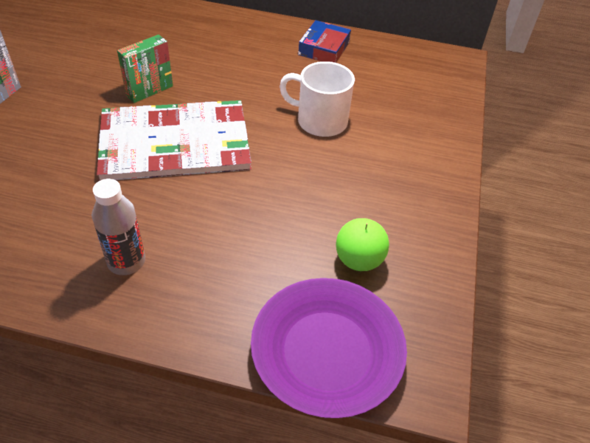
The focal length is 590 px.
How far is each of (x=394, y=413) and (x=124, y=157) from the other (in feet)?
1.75

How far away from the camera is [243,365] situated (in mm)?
686

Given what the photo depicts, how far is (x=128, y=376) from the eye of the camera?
1.39 m

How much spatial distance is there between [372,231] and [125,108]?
0.47 metres

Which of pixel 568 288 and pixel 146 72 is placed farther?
pixel 568 288

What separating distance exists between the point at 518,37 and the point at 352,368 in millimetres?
2066

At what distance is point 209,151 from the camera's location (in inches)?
35.50

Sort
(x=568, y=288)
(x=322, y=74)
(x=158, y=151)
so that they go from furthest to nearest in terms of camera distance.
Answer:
(x=568, y=288) > (x=322, y=74) > (x=158, y=151)

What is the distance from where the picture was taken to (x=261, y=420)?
52.67 inches

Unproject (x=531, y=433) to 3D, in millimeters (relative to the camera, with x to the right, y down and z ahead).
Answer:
(545, 487, 1351)

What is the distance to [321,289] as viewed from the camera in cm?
74.1

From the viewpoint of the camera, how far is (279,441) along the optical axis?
130.8 cm

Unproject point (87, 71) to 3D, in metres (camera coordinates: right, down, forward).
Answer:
(-0.369, -0.267, 1.043)

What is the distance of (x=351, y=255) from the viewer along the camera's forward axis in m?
0.74

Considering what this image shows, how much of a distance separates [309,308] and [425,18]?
2.783 ft

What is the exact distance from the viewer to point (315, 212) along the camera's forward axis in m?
0.85

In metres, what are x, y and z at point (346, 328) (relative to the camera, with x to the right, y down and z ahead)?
(0.064, 0.131, 0.721)

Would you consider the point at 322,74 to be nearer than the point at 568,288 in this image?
Yes

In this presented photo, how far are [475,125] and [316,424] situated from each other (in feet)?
2.49

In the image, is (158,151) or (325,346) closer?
(325,346)

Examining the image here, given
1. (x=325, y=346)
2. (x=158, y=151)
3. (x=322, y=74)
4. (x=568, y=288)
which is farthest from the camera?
(x=568, y=288)

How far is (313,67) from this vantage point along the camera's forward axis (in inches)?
37.26

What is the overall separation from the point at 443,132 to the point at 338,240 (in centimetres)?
34.1
